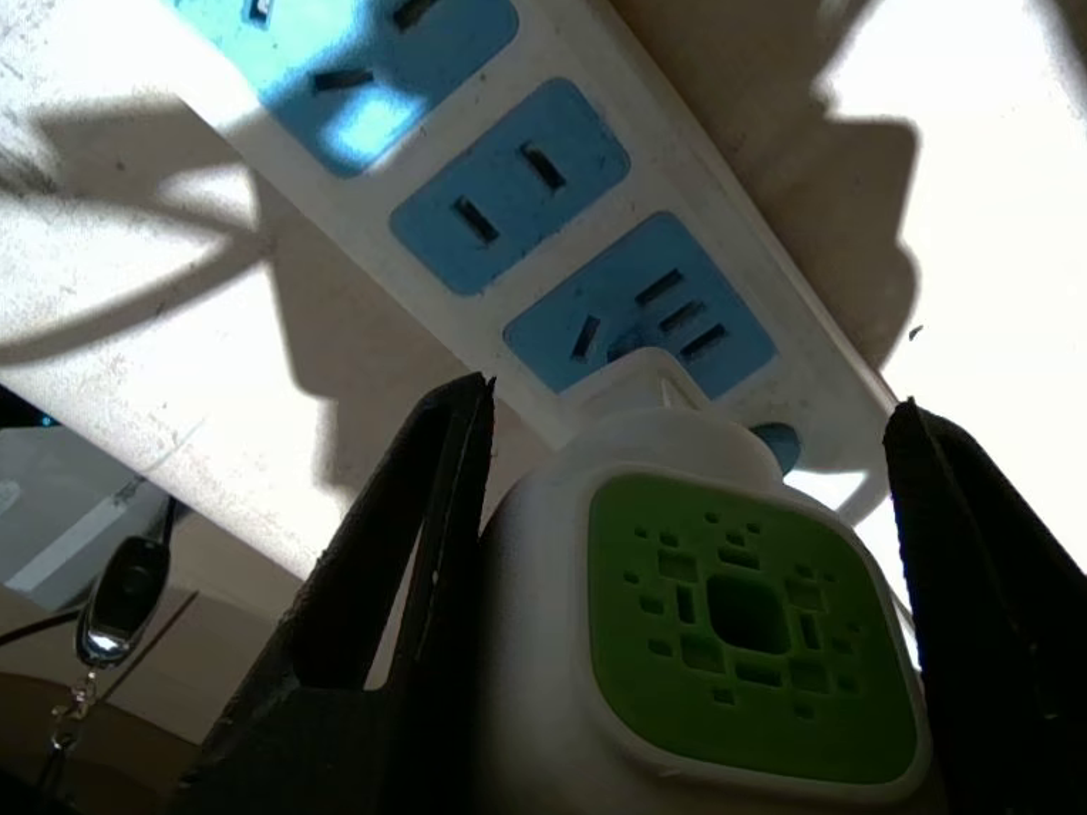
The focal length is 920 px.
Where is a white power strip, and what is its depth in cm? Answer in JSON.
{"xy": [817, 393], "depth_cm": 16.5}
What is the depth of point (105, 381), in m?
0.185
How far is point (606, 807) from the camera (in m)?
0.072
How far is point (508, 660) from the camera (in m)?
0.083
